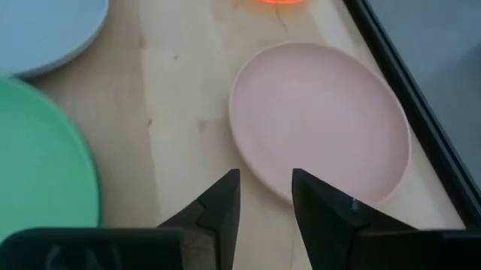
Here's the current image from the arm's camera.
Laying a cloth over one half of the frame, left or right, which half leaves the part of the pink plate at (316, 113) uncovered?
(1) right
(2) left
2
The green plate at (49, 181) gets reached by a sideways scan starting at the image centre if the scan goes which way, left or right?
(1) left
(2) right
1
